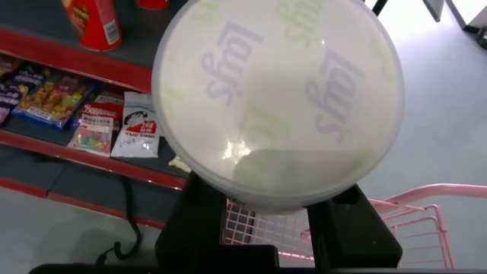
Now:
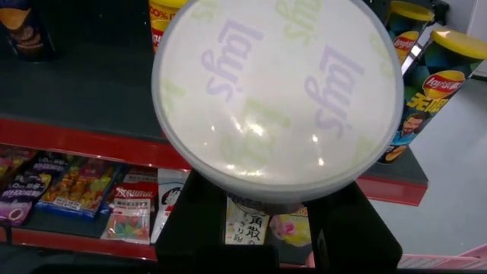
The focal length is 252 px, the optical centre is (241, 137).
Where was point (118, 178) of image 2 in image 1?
[89, 97]
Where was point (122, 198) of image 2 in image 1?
[88, 114]
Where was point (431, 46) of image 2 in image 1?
out of view
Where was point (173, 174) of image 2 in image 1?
[139, 99]
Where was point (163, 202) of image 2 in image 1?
[125, 123]
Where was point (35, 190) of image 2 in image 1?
[13, 99]
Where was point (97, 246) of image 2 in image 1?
[64, 152]
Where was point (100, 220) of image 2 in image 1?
[69, 131]
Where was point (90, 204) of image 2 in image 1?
[59, 116]
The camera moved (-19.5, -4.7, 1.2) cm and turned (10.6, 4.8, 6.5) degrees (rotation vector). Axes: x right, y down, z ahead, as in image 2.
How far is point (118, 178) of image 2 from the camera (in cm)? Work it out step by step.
Match in image 1: (89, 97)
Lens distortion: small
Corrected for the turn = (89, 97) rotated by (-10.6, -4.8, -6.5) degrees = (59, 162)
Disparity in x = 59 - 118 = -59 px
Pixels from centre = 59 - 241 = -182 px
Depth = (focal length * move right - pixels from centre * move ahead) / disparity = (252 * (-19.5) - (-182) * 1.2) / (-59) = (-4914 - (-218.4)) / (-59) = -4695.6 / (-59) = 79.6 cm
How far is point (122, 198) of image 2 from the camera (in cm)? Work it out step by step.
Match in image 1: (88, 114)
Lens distortion: small
Corrected for the turn = (88, 114) rotated by (-10.6, -4.8, -6.5) degrees = (57, 181)
Disparity in x = 57 - 122 = -65 px
Pixels from centre = 57 - 241 = -184 px
Depth = (focal length * move right - pixels from centre * move ahead) / disparity = (252 * (-19.5) - (-184) * 1.2) / (-65) = (-4914 - (-220.8)) / (-65) = -4693.2 / (-65) = 72.2 cm
